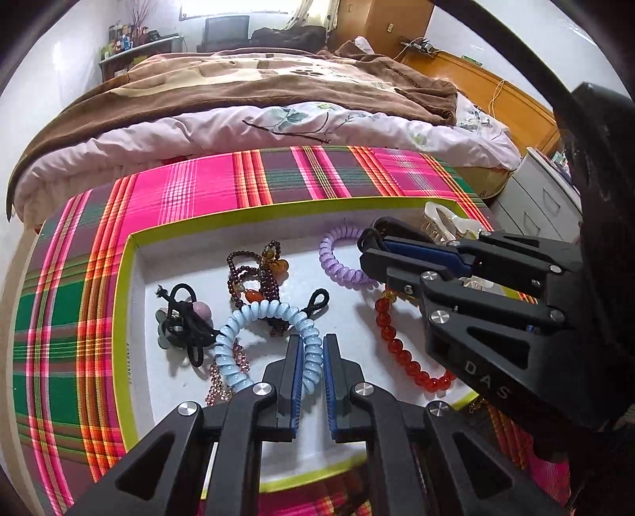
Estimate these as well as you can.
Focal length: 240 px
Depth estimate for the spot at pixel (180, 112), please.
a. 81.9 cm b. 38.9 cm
b
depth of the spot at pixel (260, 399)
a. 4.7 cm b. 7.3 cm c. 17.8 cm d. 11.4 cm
b
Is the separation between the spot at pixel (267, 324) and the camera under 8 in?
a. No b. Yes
b
